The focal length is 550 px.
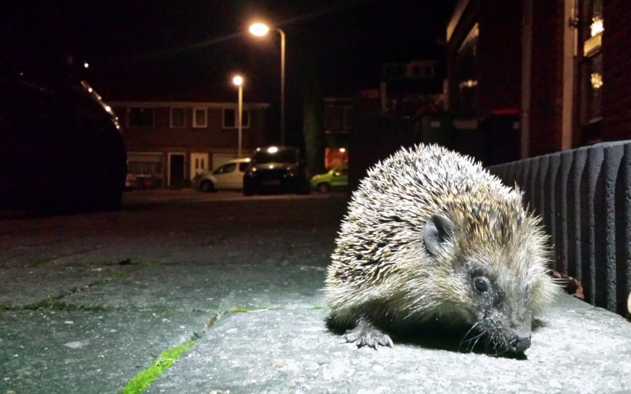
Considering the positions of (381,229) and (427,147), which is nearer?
(381,229)

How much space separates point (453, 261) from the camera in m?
2.16

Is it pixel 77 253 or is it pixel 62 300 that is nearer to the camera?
pixel 62 300

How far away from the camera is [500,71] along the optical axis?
1088cm

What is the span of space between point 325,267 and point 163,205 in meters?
8.16

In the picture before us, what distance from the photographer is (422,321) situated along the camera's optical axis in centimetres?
230

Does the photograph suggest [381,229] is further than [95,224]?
No

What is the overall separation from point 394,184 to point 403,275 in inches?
22.2

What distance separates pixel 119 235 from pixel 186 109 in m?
34.2

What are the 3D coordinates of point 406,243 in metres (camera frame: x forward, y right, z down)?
(2.27, 0.38, 0.19)

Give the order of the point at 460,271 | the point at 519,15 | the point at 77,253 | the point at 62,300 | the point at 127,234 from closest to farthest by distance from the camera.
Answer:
the point at 460,271, the point at 62,300, the point at 77,253, the point at 127,234, the point at 519,15

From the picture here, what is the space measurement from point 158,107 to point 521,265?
1527 inches

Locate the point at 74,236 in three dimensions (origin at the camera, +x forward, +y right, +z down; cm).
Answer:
(539, -238, 39)

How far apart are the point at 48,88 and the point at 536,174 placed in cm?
607

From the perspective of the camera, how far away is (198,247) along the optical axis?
4867 mm

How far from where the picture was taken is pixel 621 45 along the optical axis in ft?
15.6

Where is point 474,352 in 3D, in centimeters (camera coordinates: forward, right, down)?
(204, 59, 58)

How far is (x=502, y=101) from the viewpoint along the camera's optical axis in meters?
10.9

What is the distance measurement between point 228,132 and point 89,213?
30.9 meters

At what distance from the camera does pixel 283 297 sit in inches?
115

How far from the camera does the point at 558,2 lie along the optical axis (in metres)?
6.49

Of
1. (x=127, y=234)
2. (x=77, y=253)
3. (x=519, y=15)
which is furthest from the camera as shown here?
(x=519, y=15)

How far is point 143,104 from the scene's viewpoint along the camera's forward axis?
38.4 m
